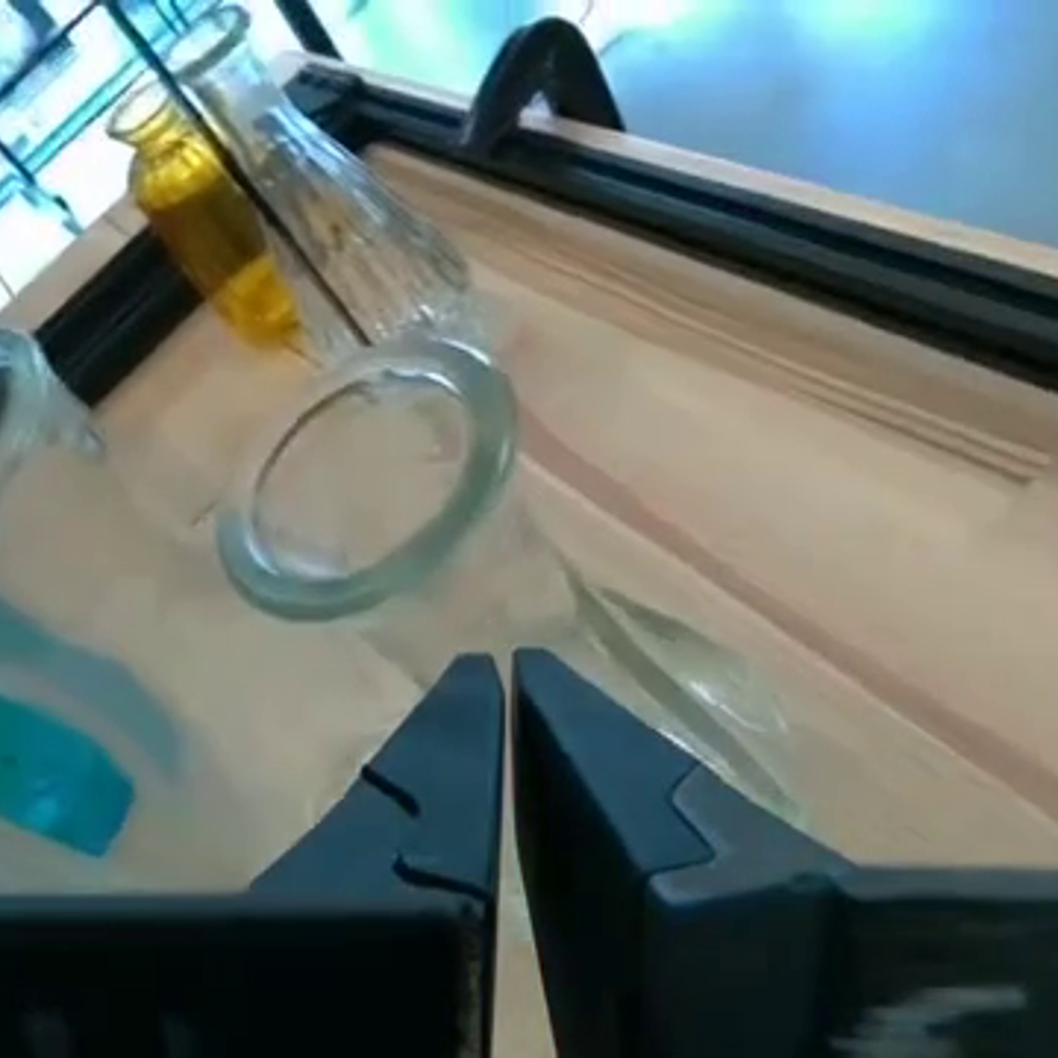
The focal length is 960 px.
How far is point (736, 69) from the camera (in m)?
1.816
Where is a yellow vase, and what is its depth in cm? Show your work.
Position in the image: (198, 210)
Endpoints: (124, 102), (289, 345)
Span in pixels = √((289 − 124)² + (345 − 102)²) = 294 px
True span ≈ 12.0 cm
Distance = focal length × true span / span in pixels = 960 × 12.0 / 294 = 39.2 cm
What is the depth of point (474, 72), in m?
2.295
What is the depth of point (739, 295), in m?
0.321
